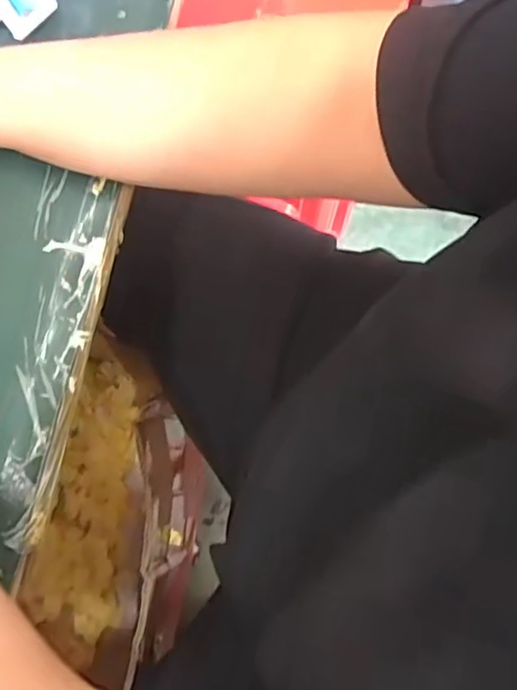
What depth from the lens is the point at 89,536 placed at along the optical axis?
30.26 inches

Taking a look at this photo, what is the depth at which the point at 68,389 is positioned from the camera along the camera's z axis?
1.228ft

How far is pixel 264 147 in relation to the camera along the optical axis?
355mm

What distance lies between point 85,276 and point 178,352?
172mm

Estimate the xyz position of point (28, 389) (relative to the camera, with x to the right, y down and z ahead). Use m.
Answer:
(-0.146, 0.026, 0.374)

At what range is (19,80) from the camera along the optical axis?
13.17 inches

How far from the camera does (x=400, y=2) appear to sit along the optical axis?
30.11 inches

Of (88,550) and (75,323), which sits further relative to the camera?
(88,550)

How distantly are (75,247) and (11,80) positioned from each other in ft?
0.36

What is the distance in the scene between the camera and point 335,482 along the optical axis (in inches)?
13.22

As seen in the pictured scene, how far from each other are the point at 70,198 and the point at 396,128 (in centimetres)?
21.3

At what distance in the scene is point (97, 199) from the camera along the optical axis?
39.8 centimetres

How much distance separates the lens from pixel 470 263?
291 mm

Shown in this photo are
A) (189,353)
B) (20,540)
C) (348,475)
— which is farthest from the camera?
(189,353)

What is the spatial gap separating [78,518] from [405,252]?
512 mm

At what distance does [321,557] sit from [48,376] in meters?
0.19

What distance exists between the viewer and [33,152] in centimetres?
36.8

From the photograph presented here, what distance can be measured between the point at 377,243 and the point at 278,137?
254mm

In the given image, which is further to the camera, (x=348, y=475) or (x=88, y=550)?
(x=88, y=550)

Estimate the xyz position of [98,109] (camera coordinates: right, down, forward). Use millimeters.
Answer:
(-98, -144, 344)

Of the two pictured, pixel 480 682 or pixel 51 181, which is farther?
pixel 51 181

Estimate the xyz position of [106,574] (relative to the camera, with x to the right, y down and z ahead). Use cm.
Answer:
(-18.9, 26.8, 76.2)

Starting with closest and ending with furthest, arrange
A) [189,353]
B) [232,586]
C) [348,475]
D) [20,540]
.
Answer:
1. [348,475]
2. [20,540]
3. [232,586]
4. [189,353]
